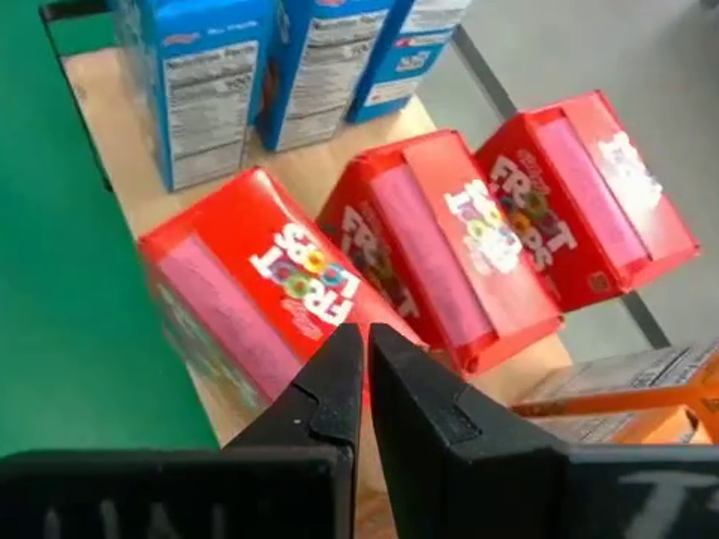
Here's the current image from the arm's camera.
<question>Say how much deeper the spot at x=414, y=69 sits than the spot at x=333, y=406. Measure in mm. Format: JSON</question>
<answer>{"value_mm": 197}</answer>
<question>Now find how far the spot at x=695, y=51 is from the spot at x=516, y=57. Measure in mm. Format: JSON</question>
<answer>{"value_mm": 931}</answer>
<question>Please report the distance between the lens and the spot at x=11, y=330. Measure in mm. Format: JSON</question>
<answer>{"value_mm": 332}</answer>
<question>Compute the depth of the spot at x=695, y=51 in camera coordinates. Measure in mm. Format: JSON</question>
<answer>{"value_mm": 2164}</answer>
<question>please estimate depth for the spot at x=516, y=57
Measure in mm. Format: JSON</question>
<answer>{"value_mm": 1839}</answer>
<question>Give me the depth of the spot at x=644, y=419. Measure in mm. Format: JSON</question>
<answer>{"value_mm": 159}</answer>
